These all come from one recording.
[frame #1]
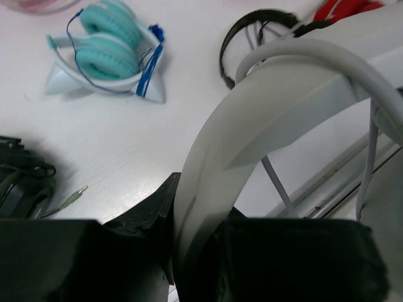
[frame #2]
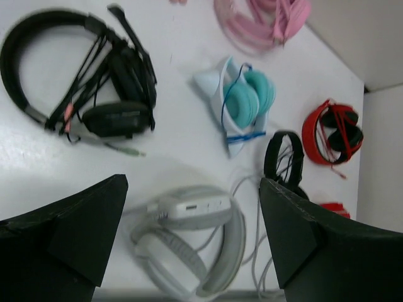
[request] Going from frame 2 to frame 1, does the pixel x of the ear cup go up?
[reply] No
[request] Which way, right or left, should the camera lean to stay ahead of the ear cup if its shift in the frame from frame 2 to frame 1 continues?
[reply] Left
